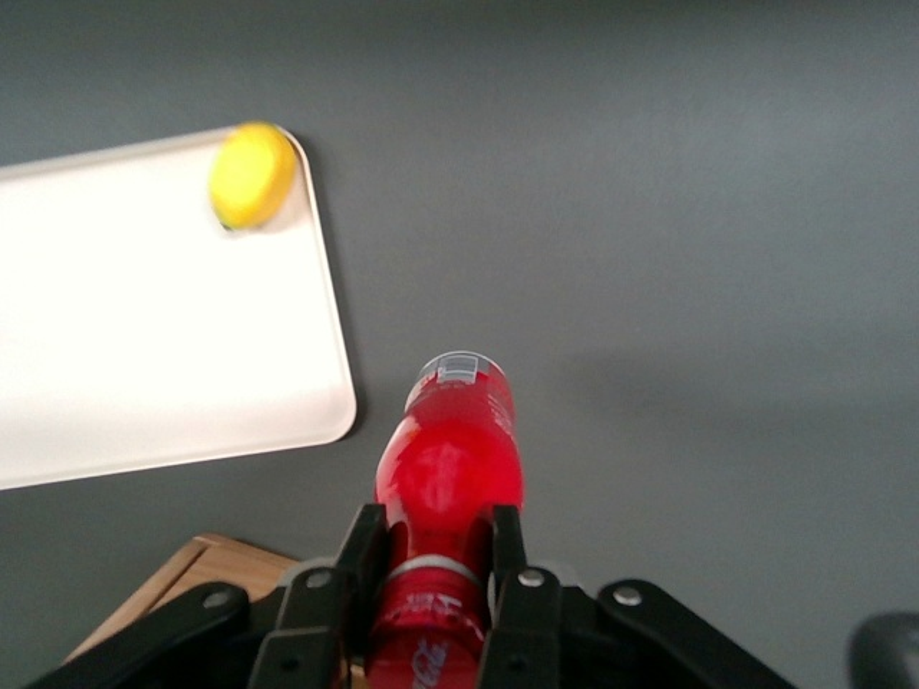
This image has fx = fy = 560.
As the camera sees it, getting the bottle at pixel (447, 480) to the fruit at pixel (252, 174) takes a move of 15.3 cm to the left, 16.7 cm up and 24.3 cm forward.
Taking the bottle at pixel (447, 480) as reference, the tray at pixel (173, 361) appears on the left side in the photo.
toward the bottle at pixel (447, 480), the camera-relative depth direction for the tray at pixel (173, 361): closer
The fruit at pixel (252, 174) is the target; the vertical direction the tray at pixel (173, 361) needs to travel in the image is up.
